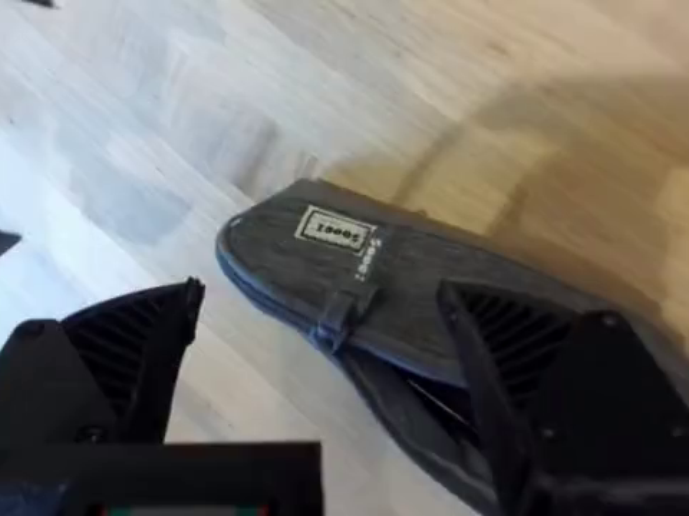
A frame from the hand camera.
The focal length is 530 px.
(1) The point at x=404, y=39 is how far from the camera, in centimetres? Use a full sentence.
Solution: The distance from the camera to the point at x=404, y=39 is 27.8 cm.
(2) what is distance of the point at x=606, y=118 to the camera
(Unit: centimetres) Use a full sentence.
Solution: Measured from the camera, the point at x=606, y=118 is 25.5 cm away.
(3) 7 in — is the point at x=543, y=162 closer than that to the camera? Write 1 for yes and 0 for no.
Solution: 0
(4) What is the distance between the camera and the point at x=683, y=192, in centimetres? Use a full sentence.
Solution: In camera coordinates, the point at x=683, y=192 has a depth of 25.0 cm.
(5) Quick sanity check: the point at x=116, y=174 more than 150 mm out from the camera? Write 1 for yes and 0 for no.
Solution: 1
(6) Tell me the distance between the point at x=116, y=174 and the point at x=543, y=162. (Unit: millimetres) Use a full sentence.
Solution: In the real scene, the point at x=116, y=174 and the point at x=543, y=162 are separated by 269 mm, point to point.
